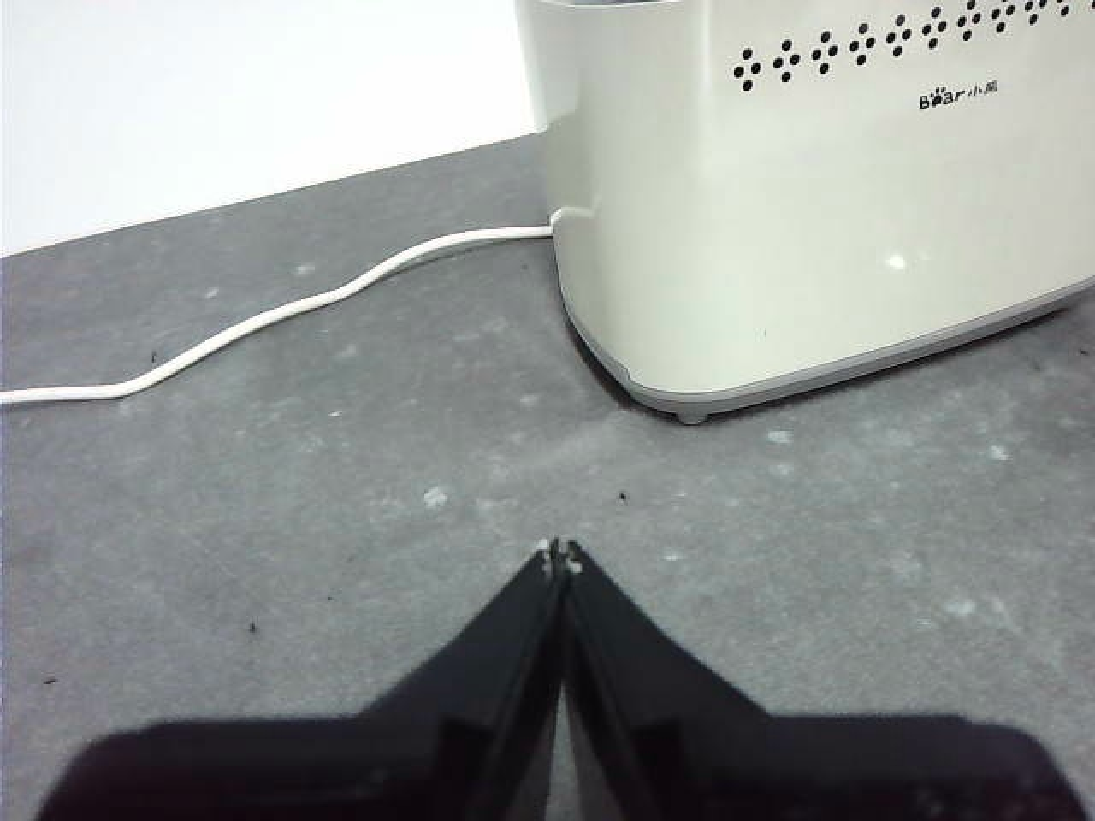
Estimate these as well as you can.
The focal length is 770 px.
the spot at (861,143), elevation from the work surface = 11.4 cm
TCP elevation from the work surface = 11.2 cm
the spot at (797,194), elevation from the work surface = 10.1 cm
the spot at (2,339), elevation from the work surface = 0.0 cm
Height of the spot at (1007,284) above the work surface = 3.6 cm
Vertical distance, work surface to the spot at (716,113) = 13.4 cm
